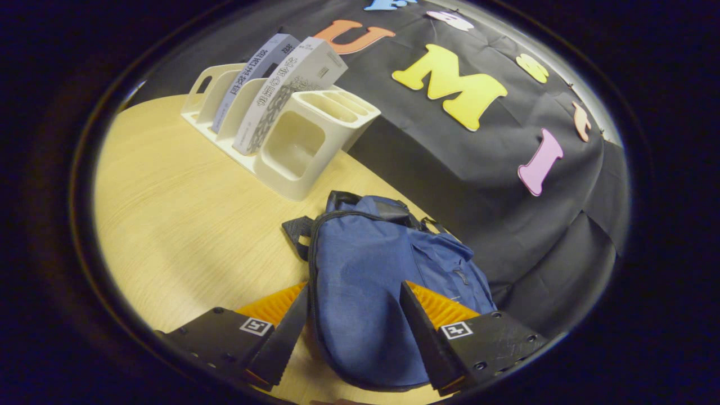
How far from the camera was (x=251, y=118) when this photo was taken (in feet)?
0.764

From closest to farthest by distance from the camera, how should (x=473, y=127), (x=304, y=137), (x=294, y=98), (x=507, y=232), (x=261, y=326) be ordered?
(x=261, y=326)
(x=294, y=98)
(x=304, y=137)
(x=473, y=127)
(x=507, y=232)

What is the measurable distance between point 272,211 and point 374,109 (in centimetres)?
32.3

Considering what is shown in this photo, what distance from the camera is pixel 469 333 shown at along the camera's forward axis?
0.056m

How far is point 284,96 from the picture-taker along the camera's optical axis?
0.223m

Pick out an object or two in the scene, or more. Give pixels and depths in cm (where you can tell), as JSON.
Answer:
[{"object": "bookshelf", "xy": [287, 146], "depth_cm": 24.5}, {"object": "blue schoolbag", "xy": [365, 281]}]

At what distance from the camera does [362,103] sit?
34.2 centimetres

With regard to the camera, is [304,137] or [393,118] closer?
[304,137]

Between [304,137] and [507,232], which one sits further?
[507,232]

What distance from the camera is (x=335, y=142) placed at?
222mm

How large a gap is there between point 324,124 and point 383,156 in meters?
0.424

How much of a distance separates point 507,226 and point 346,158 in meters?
0.691

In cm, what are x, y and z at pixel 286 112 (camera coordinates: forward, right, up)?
(20.0, -9.4, 16.4)

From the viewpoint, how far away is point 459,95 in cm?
41.6

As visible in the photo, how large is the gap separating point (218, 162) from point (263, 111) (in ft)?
0.387

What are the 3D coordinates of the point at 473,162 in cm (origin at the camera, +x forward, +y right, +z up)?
(50.6, 39.9, 21.7)

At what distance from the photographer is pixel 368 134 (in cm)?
56.7

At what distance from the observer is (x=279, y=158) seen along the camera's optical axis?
25.8 centimetres
